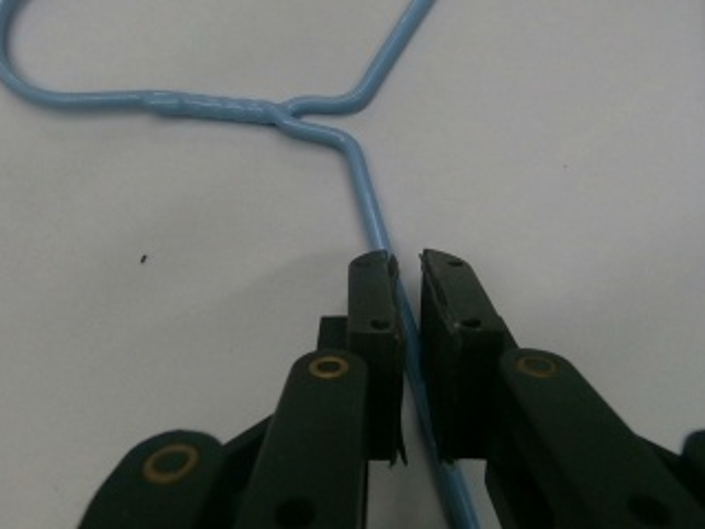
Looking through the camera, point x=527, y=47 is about 0.12 metres away.
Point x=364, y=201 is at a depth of 0.11 metres.
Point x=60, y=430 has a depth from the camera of 0.10 metres.
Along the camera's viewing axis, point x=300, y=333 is 0.11 metres out.
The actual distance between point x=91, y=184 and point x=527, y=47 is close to 0.12 metres.
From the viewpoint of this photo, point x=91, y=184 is 0.11 metres away.
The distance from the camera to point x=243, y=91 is 0.12 metres.
